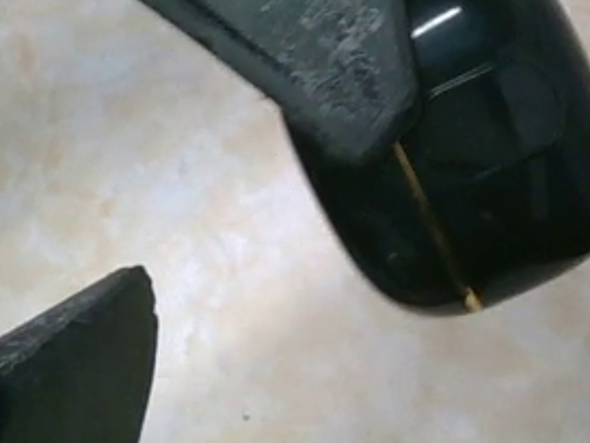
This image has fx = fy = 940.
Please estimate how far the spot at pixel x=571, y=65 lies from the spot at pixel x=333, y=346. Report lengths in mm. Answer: About 175 mm.
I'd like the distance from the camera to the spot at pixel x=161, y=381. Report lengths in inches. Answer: 12.2 in, roughly.
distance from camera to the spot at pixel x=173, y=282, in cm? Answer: Close to 32.5 cm.
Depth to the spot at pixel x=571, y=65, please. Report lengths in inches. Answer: About 5.0 in.
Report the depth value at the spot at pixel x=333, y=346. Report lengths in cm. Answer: Around 28.8 cm.
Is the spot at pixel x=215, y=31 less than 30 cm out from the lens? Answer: yes
